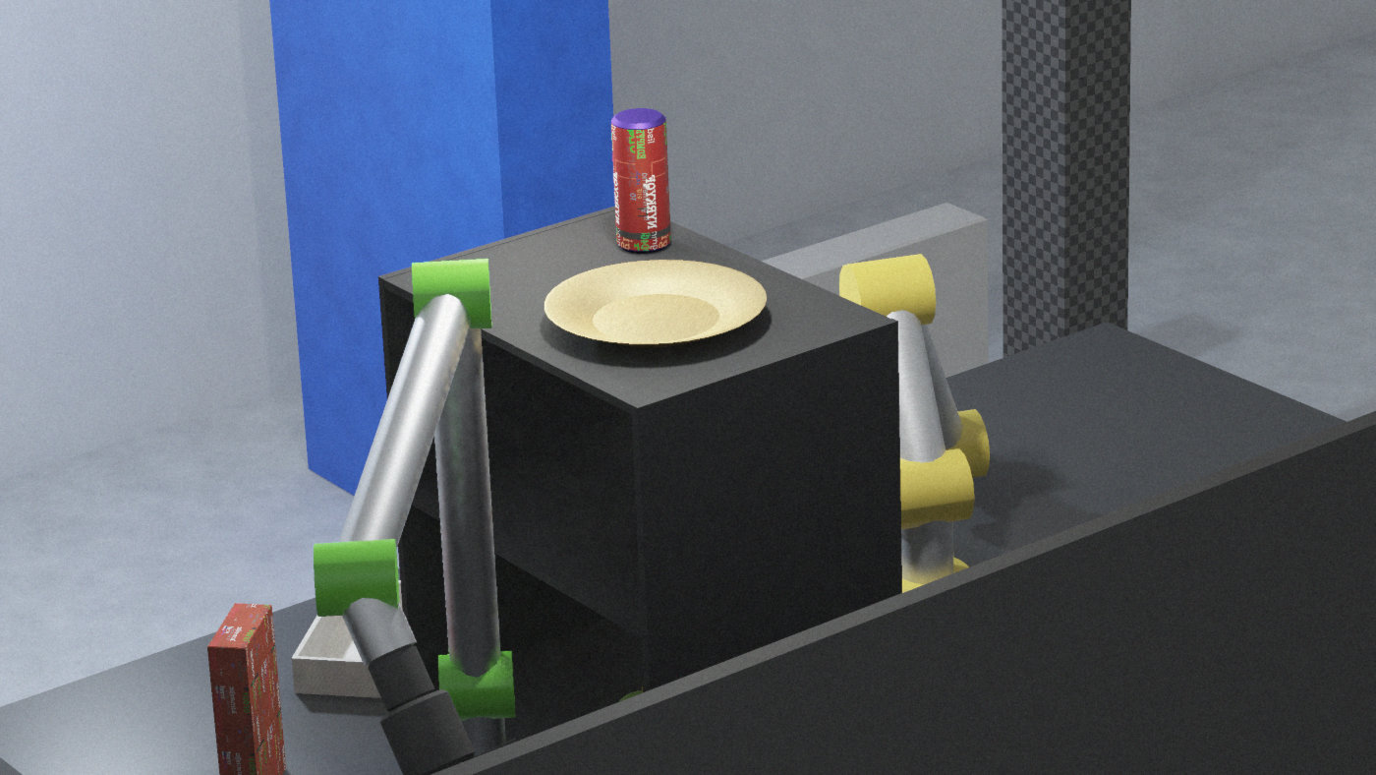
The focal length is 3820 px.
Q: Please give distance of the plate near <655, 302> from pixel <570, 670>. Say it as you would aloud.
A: forty-eight centimetres
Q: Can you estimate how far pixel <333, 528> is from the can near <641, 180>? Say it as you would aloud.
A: two hundred twenty-three centimetres
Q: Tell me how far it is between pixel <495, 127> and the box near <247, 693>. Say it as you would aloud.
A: one hundred eighty-two centimetres
